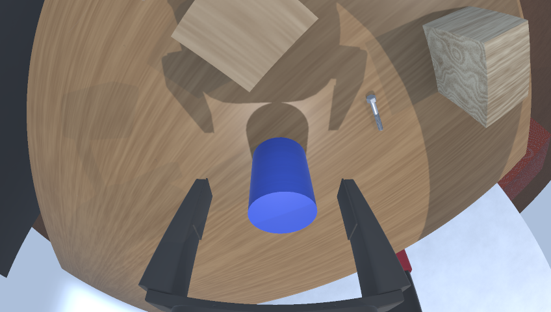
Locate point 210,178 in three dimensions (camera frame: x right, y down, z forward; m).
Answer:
(-0.056, 0.019, 0.177)

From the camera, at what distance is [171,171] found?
0.562ft

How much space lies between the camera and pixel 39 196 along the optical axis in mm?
206

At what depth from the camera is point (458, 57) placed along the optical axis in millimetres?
83

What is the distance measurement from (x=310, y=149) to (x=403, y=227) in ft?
0.640

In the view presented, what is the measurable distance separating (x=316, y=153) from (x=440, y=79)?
0.374 ft

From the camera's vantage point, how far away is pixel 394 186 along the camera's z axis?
191mm

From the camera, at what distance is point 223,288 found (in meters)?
0.363

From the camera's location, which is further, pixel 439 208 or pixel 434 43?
pixel 439 208

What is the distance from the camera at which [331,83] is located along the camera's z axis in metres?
0.130

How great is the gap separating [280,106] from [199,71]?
5.8 cm

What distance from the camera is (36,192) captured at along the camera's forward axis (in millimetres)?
200

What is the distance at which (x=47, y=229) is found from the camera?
28.1 centimetres

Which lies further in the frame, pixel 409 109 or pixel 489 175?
pixel 489 175

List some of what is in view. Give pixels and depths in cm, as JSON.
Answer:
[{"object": "block", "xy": [243, 34], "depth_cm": 7.4}, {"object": "bolt", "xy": [375, 110], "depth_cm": 13.6}, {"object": "cube", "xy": [478, 62], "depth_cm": 6.8}, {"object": "cylinder", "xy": [281, 188], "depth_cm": 11.4}]

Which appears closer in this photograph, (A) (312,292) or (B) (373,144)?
(B) (373,144)

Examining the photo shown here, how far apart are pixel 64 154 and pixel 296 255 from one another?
31.8 cm

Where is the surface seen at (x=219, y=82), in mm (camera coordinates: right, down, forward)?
(-35, -47, 127)
